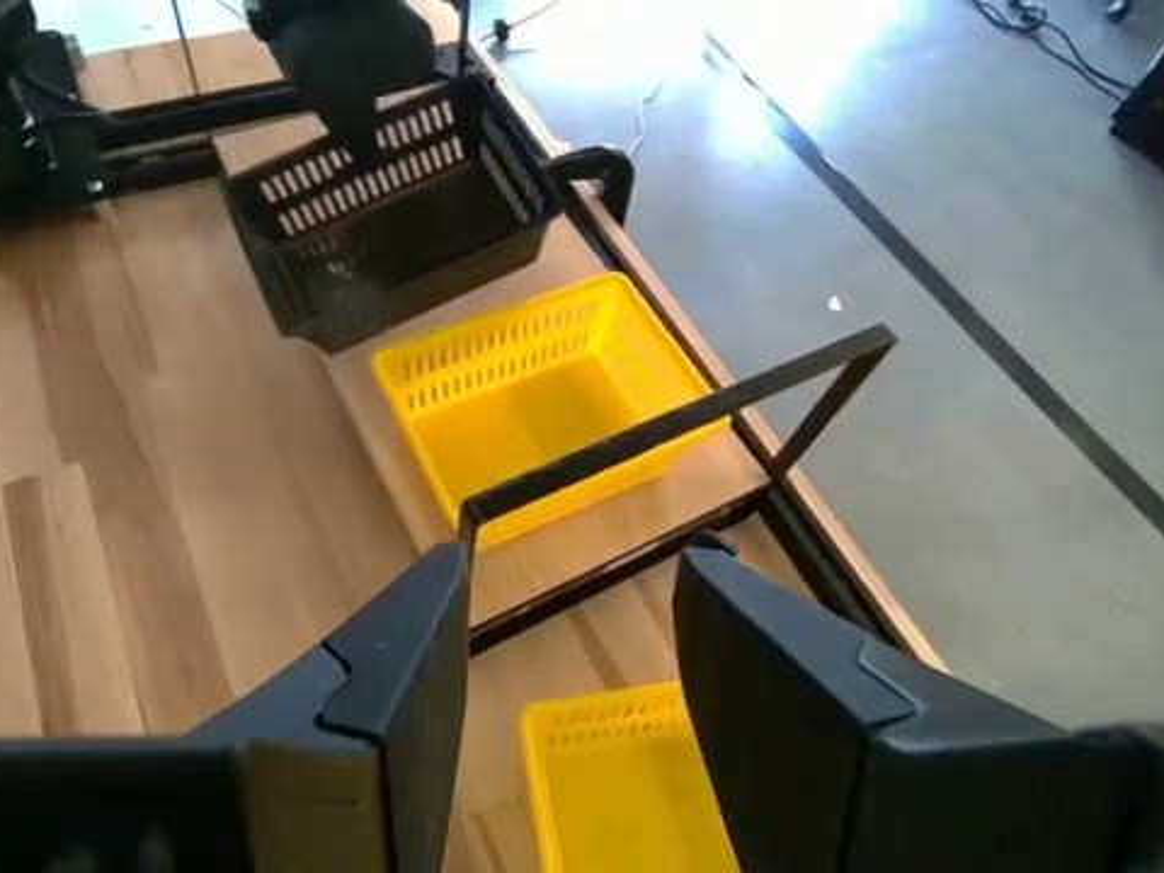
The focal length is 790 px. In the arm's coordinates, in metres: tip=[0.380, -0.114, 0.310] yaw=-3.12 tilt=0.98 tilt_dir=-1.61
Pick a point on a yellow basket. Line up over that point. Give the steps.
Yellow basket: at (537, 398)
Where the gripper would land: (473, 867)
Offset right in the image ≈ 0.031 m
Offset up in the image ≈ 0.246 m
Image right, in the arm's axes = (cos(yaw), sin(yaw)) = (cos(-3.12), sin(-3.12)) = (-1.000, -0.022)
Image up, in the arm's axes = (-sin(yaw), cos(yaw)) = (0.022, -1.000)
Move = offset right * image right + offset up * image up = 0.031 * (-1.000, -0.022) + 0.246 * (0.022, -1.000) = (-0.026, -0.247) m
Target = tip + move = (0.380, -0.114) + (-0.026, -0.247) = (0.354, -0.361) m
Length of the move = sqrt((-0.026)^2 + (-0.247)^2) = 0.248 m
Already lined up (within 0.02 m)? 0.248 >= 0.02, so no
